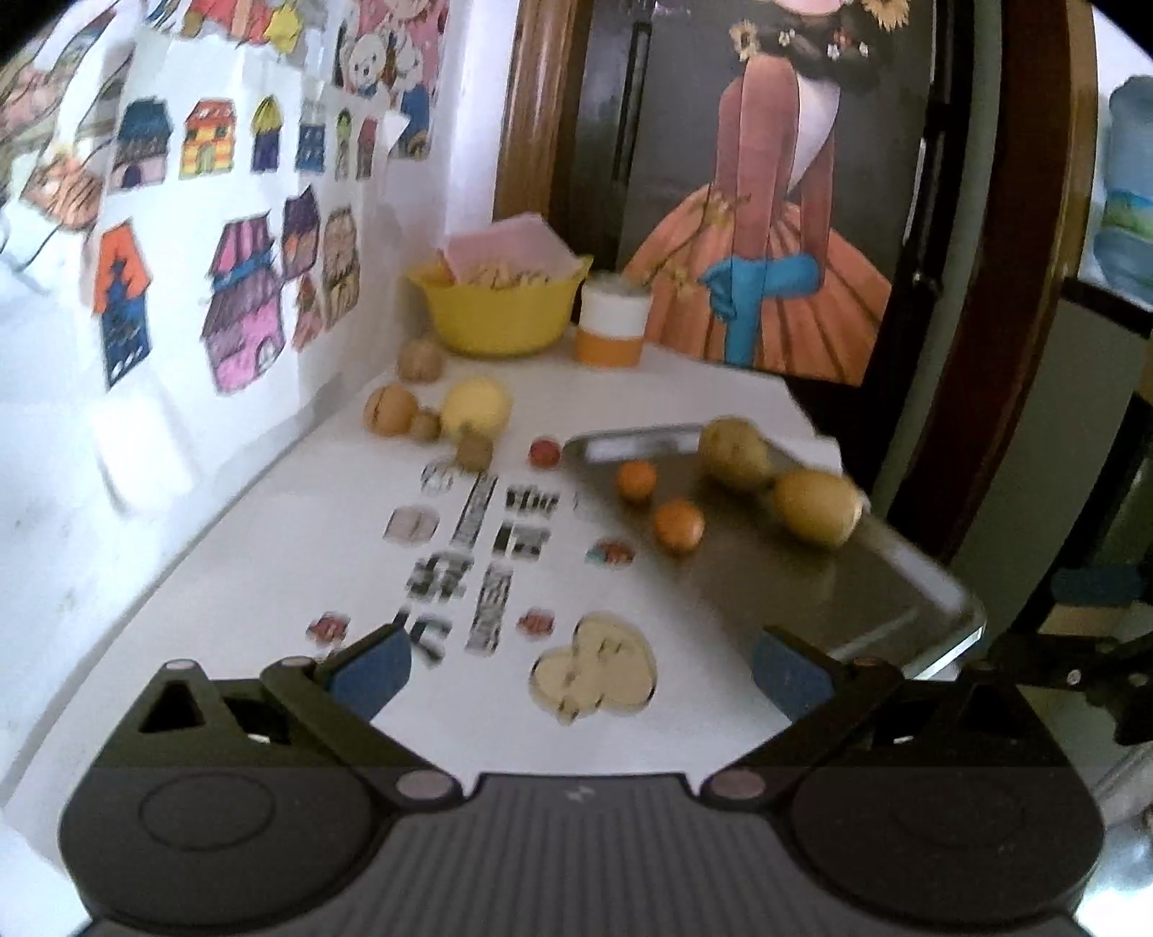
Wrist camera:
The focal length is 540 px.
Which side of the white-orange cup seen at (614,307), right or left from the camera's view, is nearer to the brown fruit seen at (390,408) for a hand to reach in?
Left

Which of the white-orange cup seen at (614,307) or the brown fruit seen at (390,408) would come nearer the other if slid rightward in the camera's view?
The brown fruit

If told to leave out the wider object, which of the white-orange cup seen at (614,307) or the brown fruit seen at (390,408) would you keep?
The brown fruit

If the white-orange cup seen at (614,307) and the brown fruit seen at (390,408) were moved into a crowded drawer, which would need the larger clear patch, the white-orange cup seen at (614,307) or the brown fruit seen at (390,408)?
The white-orange cup

